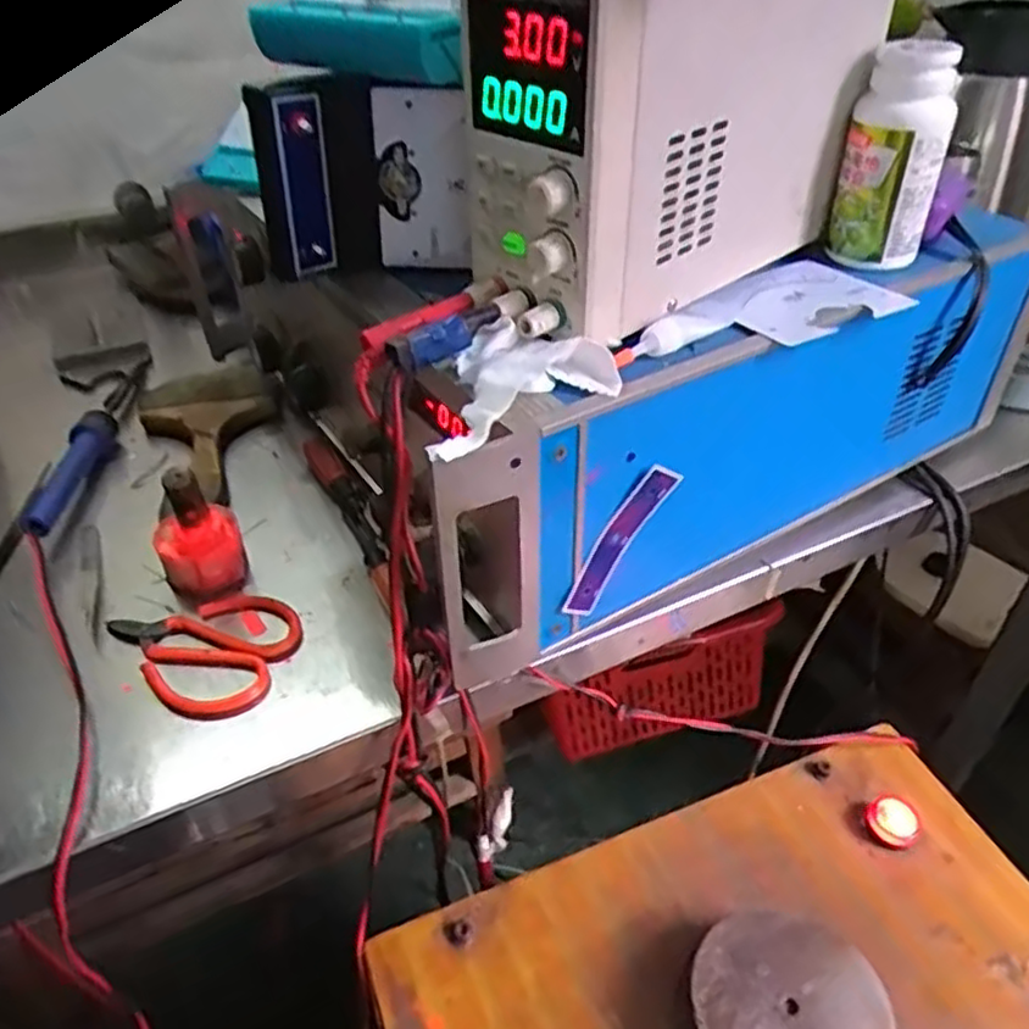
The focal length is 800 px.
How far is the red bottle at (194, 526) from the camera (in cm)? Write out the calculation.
Endpoints: (171, 467), (217, 599)
Actual span ≈ 7.9 cm
Span in the image = √((217 - 171)² + (599 - 467)²) = 140 px
Depth = focal length × actual span / span in the image = 800 × 7.9 / 140 = 45.1 cm
